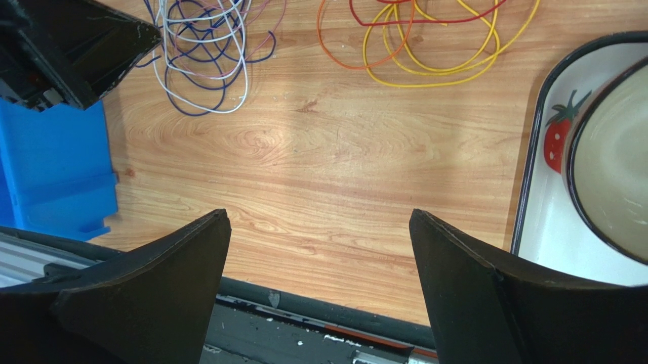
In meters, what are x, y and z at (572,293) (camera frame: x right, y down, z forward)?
(0.041, 0.018, 0.052)

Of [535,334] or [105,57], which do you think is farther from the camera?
[105,57]

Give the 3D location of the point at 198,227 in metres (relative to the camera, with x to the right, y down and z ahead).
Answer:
(-0.045, 0.017, 0.120)

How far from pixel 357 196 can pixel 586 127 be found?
0.587ft

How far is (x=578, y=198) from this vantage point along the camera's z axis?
0.19m

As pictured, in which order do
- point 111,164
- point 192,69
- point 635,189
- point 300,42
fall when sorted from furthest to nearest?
point 111,164 → point 192,69 → point 300,42 → point 635,189

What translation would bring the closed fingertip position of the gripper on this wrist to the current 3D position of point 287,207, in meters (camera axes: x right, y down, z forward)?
(-0.033, 0.011, 0.193)

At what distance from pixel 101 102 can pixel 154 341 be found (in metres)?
0.42

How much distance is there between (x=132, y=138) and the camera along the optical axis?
40.4 centimetres

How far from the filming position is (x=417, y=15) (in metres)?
0.26

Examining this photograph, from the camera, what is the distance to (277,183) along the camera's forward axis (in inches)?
13.43

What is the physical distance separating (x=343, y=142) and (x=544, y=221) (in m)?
0.18

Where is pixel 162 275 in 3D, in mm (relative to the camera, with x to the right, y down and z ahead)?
(-43, 26, 89)

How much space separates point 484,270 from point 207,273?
9.3 cm

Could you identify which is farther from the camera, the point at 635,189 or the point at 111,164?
the point at 111,164

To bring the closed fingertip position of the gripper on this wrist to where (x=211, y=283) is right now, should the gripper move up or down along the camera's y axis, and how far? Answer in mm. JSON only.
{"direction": "down", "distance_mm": 22}

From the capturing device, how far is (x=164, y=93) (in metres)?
0.37

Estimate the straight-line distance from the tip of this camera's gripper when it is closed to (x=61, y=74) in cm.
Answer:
16.1

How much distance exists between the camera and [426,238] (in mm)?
126

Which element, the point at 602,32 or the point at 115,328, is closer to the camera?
the point at 115,328

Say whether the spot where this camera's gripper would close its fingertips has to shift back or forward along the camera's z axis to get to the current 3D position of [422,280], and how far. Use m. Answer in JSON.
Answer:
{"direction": "back", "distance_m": 0.018}

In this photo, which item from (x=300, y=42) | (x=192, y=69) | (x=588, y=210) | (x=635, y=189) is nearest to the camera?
(x=588, y=210)

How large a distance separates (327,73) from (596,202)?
220 millimetres

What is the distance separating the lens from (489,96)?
0.26 meters

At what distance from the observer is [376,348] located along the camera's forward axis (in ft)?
1.11

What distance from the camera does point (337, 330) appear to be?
0.36m

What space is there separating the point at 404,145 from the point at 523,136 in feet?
0.30
